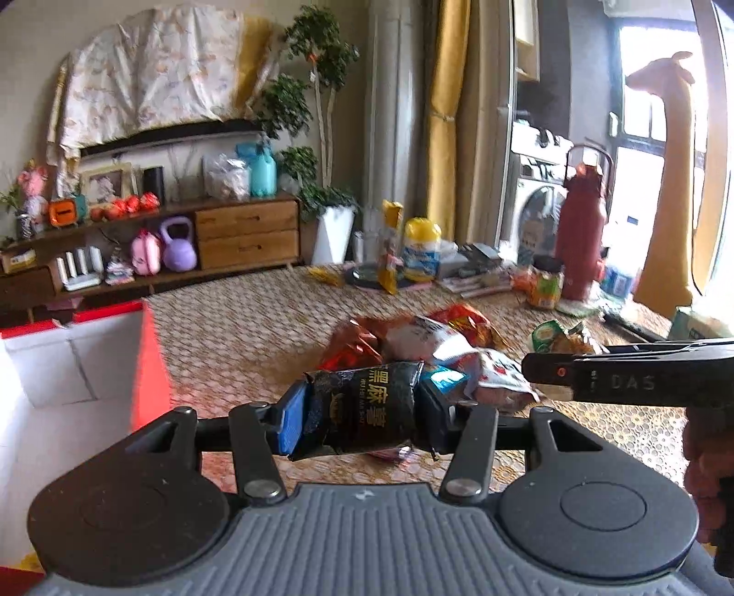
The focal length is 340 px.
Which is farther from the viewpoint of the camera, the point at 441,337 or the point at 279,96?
the point at 279,96

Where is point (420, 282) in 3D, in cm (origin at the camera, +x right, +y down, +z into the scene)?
(10.4, -4.1, 61.9)

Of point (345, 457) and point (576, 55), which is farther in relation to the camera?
point (576, 55)

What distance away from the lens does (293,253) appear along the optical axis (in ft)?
5.486

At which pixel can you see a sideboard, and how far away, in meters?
(248, 234), 1.530 meters

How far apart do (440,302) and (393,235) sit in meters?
0.133

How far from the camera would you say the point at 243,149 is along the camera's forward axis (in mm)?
1631

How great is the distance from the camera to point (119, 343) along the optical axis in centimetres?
28.1

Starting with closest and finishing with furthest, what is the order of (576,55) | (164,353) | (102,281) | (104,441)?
(104,441) < (164,353) < (102,281) < (576,55)

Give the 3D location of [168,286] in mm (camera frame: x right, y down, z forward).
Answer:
(-1007, -95, 1567)

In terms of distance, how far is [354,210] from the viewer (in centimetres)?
175.1

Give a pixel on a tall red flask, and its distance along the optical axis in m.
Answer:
[581,234], 0.531 m

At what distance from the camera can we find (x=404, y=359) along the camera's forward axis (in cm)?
35.8

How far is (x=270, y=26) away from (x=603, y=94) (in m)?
2.298

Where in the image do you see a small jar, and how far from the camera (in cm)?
(546, 284), 51.3 cm

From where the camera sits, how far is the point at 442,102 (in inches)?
56.76

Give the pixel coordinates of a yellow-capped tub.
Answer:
(422, 252)

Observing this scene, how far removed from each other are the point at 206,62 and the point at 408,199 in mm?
1288

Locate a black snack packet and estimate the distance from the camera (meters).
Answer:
[367,406], 0.125 meters

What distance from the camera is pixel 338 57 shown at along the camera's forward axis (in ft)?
4.491

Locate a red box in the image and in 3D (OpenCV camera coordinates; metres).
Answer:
[87, 362], at (-0.287, 0.060, 0.269)

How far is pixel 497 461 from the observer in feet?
0.856

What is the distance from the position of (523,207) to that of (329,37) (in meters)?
1.365
